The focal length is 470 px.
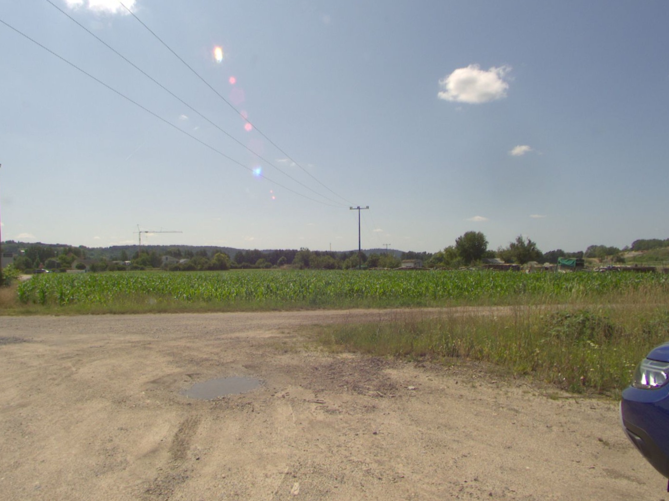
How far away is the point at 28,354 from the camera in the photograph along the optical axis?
25.7 ft

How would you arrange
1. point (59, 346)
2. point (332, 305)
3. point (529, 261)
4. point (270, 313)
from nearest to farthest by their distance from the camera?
point (59, 346) → point (270, 313) → point (332, 305) → point (529, 261)

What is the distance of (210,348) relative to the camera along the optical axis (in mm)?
8448

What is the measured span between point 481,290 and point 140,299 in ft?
43.5

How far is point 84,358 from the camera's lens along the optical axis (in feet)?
24.5

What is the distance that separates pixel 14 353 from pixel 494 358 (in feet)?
26.5

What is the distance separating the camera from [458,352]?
24.8 feet

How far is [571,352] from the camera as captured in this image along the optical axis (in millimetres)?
6603

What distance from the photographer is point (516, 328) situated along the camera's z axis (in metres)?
8.85

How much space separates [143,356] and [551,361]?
6.34 meters

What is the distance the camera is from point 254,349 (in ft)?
27.8

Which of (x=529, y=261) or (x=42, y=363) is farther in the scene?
(x=529, y=261)

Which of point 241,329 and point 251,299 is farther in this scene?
point 251,299

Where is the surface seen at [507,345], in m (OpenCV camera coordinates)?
(2.91, 1.56, 8.15)

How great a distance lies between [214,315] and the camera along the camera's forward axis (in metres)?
14.0

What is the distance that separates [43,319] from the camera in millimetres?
12826

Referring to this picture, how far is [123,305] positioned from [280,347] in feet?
27.8

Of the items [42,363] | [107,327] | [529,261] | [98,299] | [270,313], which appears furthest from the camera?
[529,261]

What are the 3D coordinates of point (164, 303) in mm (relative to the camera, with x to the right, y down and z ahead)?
(-5858, 1758, 15725)

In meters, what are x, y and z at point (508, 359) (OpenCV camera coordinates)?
(2.49, 1.52, 6.93)

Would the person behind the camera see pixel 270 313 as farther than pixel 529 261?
No

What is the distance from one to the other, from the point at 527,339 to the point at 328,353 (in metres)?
3.22

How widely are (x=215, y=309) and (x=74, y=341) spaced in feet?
19.0
